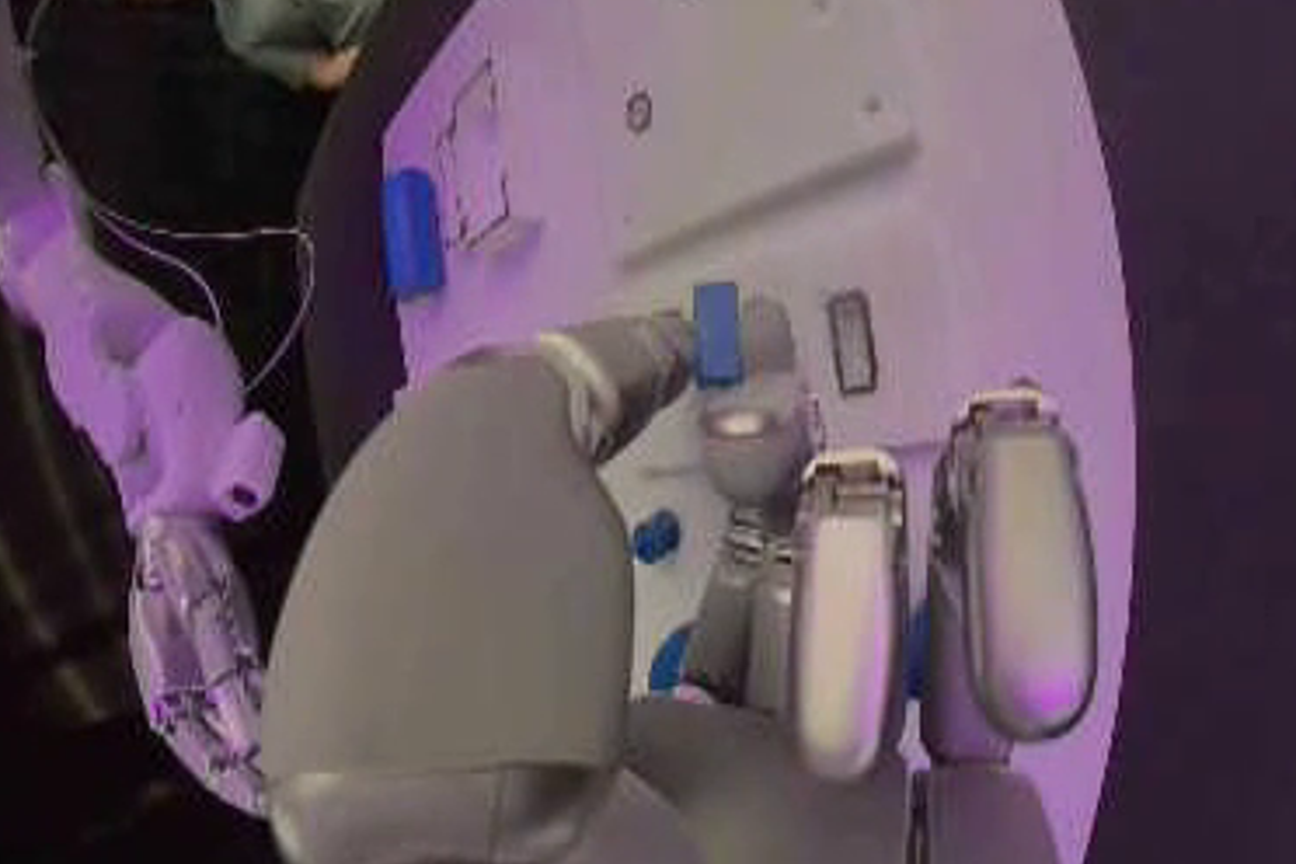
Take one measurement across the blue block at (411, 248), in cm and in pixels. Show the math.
True span ≈ 6.2 cm
Edges: (403, 173), (417, 297)
Apparent span = √((417 - 403)² + (297 - 173)²) = 125 px
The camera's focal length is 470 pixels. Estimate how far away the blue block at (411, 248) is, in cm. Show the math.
Distance from the camera = focal length · true span / apparent span = 470 · 6.2 / 125 = 23.3 cm
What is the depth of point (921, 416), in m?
0.12
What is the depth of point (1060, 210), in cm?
9.1
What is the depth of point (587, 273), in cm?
19.4
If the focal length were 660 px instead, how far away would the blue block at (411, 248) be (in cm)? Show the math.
Distance from the camera = focal length · true span / apparent span = 660 · 6.2 / 125 = 32.7 cm
